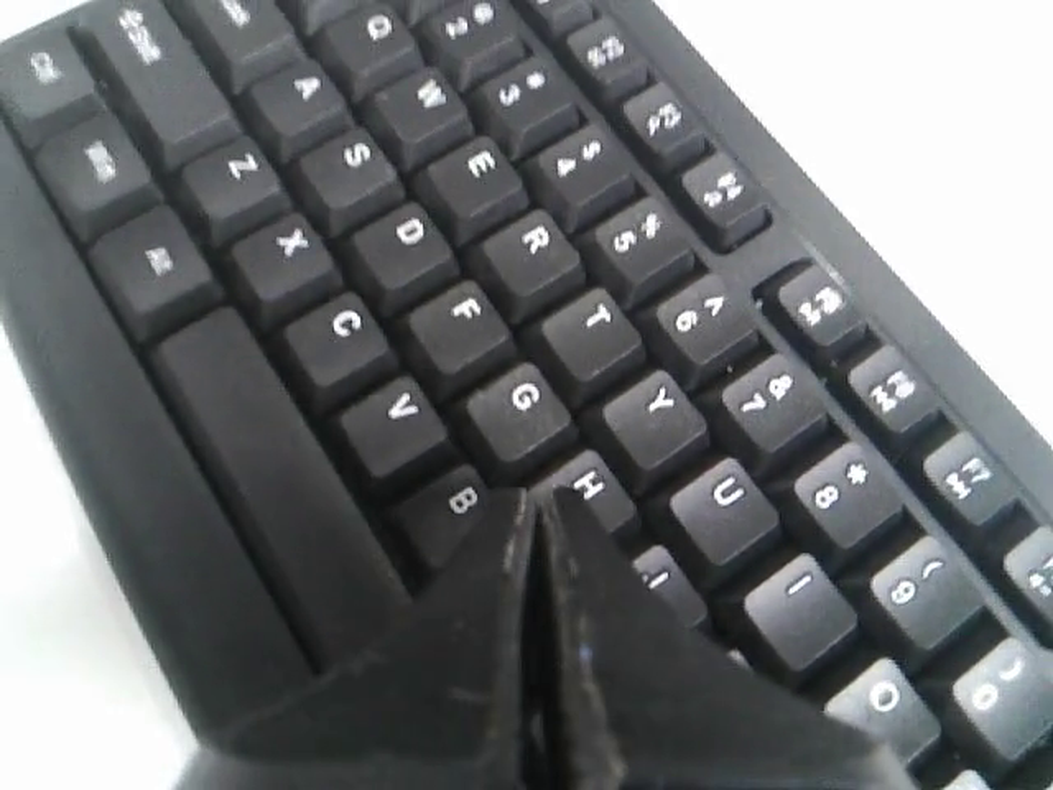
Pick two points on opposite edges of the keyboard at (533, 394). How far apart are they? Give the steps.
Real size ≈ 17.0 cm
Edges: (37, 394), (997, 394)
Size in the image = 997 - 37 = 960 px
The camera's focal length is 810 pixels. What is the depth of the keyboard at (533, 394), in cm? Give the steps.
Distance from the camera = focal length * real size / size in the image = 810 * 17.0 / 960 = 14.3 cm
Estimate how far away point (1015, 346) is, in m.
0.17
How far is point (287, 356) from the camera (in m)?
0.14
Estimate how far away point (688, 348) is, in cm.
14.3
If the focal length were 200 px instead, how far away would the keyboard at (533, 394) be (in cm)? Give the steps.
Distance from the camera = focal length * real size / size in the image = 200 * 17.0 / 960 = 3.5 cm
